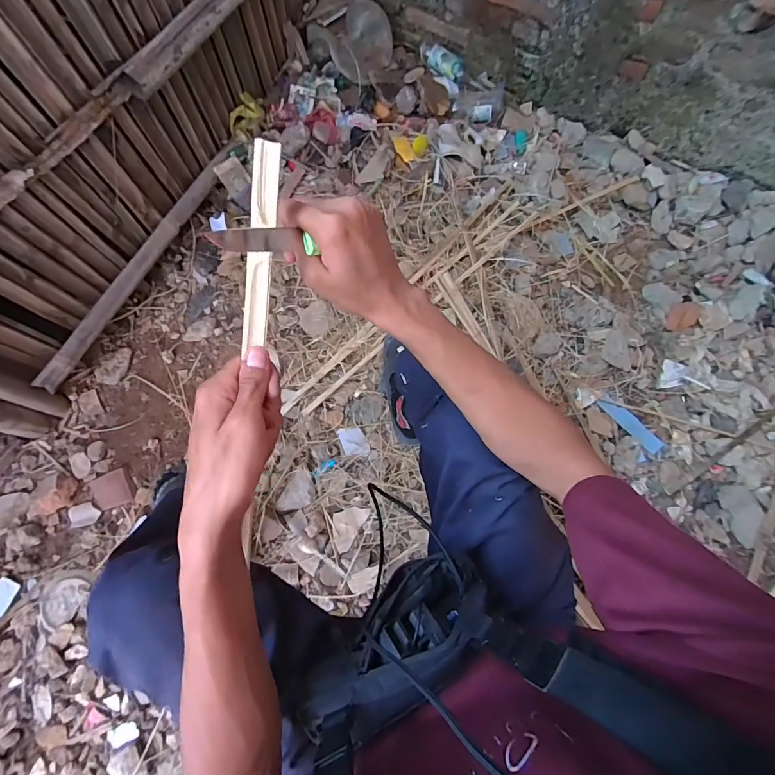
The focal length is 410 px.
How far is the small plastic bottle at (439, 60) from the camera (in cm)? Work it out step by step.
Edge pixels: (420, 48), (463, 75)
Actual size ≈ 15.2 cm
Size in pixels = sqrt((463 - 420)^2 + (75 - 48)^2) = 51 px
Distance from the camera = focal length * actual size / size in pixels = 410 * 15.2 / 51 = 122.2 cm
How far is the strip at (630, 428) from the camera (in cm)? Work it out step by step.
Edge pixels: (601, 398), (660, 453)
Actual size ≈ 20.1 cm
Size in pixels = sqrt((660 - 601)^2 + (453 - 398)^2) = 81 px
Distance from the camera = focal length * actual size / size in pixels = 410 * 20.1 / 81 = 101.7 cm
